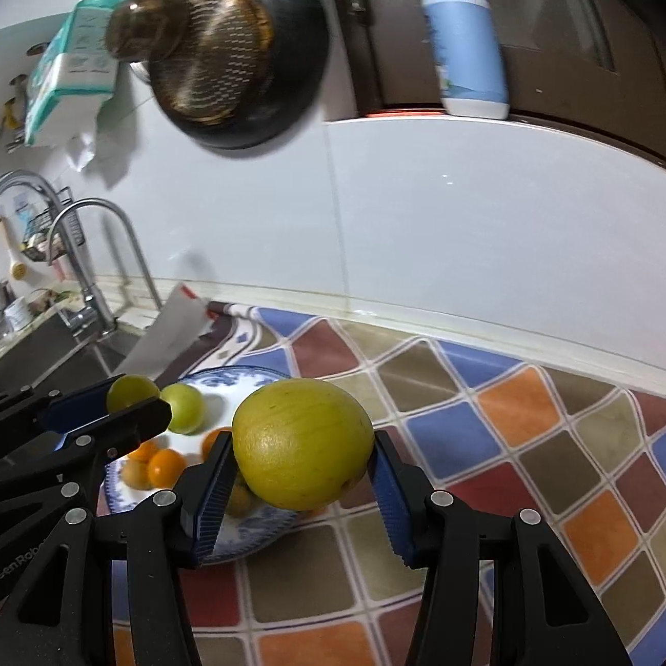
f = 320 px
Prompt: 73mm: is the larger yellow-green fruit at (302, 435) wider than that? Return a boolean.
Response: false

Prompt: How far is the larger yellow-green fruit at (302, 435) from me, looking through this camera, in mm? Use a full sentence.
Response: Along the camera's viewing axis, the larger yellow-green fruit at (302, 435) is 94mm out.

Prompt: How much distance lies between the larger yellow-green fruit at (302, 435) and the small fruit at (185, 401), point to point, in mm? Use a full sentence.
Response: The Euclidean distance from the larger yellow-green fruit at (302, 435) to the small fruit at (185, 401) measures 211mm.

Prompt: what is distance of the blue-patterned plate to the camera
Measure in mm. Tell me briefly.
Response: The blue-patterned plate lies at roughly 334mm from the camera.

